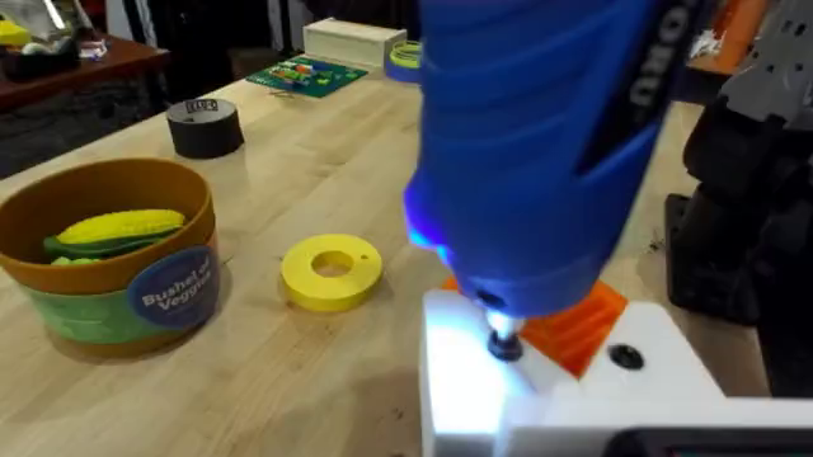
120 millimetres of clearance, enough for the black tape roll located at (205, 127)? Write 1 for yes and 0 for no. 1
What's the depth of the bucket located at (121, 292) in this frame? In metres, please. 0.292 metres.
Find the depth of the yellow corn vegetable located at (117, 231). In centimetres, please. 34.3 centimetres.
